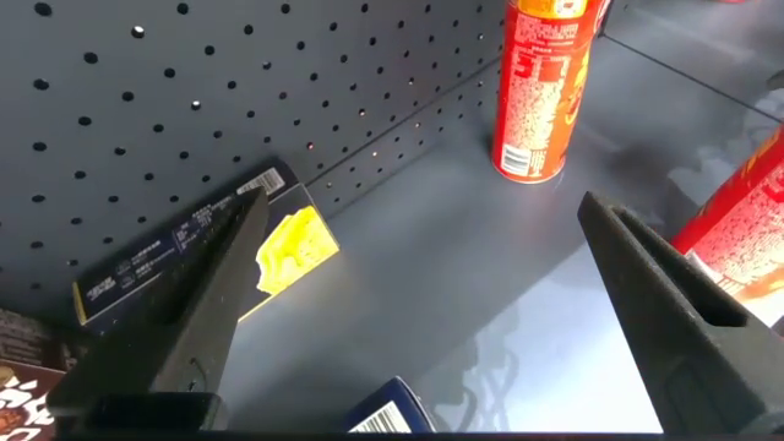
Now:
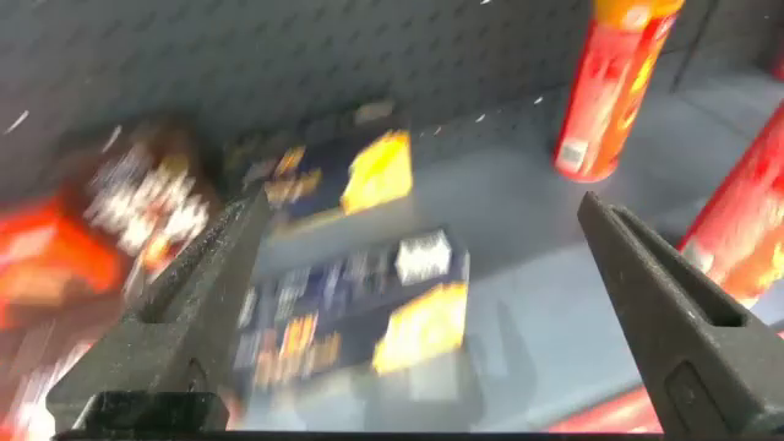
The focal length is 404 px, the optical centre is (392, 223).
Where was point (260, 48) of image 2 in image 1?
[60, 164]
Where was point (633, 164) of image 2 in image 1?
[583, 145]
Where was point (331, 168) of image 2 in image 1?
hidden
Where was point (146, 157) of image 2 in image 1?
out of view
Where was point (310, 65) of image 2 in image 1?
[150, 157]
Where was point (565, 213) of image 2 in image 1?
[523, 234]
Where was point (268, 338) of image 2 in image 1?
out of view
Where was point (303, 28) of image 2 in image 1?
[115, 119]
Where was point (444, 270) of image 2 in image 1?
out of view
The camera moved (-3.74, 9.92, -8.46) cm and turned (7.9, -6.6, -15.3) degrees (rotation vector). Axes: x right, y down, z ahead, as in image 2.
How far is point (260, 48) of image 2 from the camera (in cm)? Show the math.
Same point in image 1: (60, 164)
Lens distortion: small
Corrected for the turn = (60, 164) rotated by (-7.9, 6.6, 15.3) degrees = (154, 151)
Disparity in x = 154 - 260 = -106 px
Pixels from centre = 154 - 392 = -238 px
Depth = (focal length * move right - pixels from centre * move ahead) / disparity = (404 * (-3.74) - (-238) * (-8.46)) / (-106) = (-1510.96 - 2013.48) / (-106) = -3524.44 / (-106) = 33.2 cm
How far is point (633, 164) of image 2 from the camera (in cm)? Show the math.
Same point in image 1: (583, 145)
Lens distortion: small
Corrected for the turn = (583, 145) rotated by (-7.9, 6.6, 15.3) degrees = (649, 260)
Disparity in y = 260 - 164 = 96 px
Pixels from centre = 260 - 223 = 37 px
Depth = (focal length * move down - pixels from centre * move ahead) / disparity = (404 * 9.92 - 37 * (-8.46)) / 96 = (4007.68 - (-313.02)) / 96 = 4320.7 / 96 = 45.0 cm
